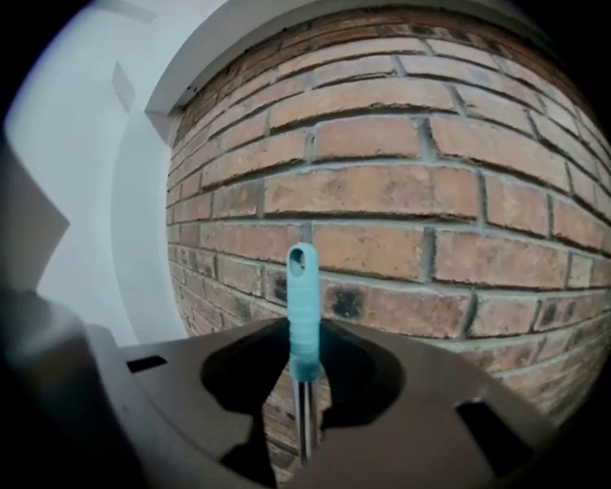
Checking: how far is the teal grip from my camera right now? [centimetres]
Don't guess: give "null" if it isn't shown.
The teal grip sits about 9.6 centimeters away.

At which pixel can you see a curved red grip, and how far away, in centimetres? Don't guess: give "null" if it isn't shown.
null

How far back from the lens is pixel x=330, y=281? [centimetres]
That's 14.6 centimeters.

